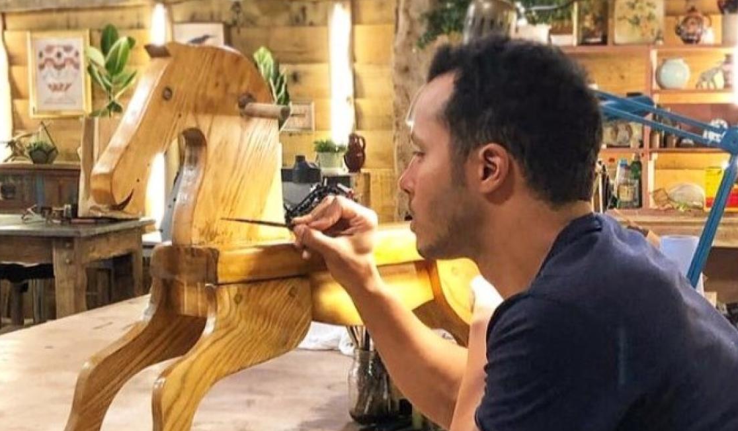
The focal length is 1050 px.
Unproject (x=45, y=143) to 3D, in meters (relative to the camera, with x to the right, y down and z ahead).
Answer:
(-2.05, -0.46, 6.69)

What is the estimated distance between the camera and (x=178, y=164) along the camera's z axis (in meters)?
6.41

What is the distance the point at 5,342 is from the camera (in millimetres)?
2278

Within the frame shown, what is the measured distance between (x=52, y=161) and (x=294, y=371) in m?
5.10

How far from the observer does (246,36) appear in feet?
21.4

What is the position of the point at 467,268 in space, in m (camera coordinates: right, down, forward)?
(0.15, 0.08, 1.56)

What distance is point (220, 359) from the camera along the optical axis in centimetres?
131

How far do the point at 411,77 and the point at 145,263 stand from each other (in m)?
1.73

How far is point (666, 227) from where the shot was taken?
341 centimetres

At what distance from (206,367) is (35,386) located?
73 centimetres

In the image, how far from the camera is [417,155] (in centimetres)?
100

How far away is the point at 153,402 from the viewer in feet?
4.12

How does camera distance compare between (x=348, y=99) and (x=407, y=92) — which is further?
(x=348, y=99)

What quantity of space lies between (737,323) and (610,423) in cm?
271

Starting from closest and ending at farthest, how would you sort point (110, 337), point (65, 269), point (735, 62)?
point (110, 337) < point (65, 269) < point (735, 62)

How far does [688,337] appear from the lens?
869 millimetres

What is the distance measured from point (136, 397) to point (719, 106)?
4951 millimetres

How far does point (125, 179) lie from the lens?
1.23 m

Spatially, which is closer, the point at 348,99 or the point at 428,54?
the point at 428,54

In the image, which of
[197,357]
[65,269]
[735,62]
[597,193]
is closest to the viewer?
[197,357]

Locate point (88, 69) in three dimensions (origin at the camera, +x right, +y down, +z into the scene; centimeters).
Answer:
(-175, -91, 658)

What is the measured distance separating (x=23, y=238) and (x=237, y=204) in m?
3.51

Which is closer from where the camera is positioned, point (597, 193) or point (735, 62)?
point (597, 193)
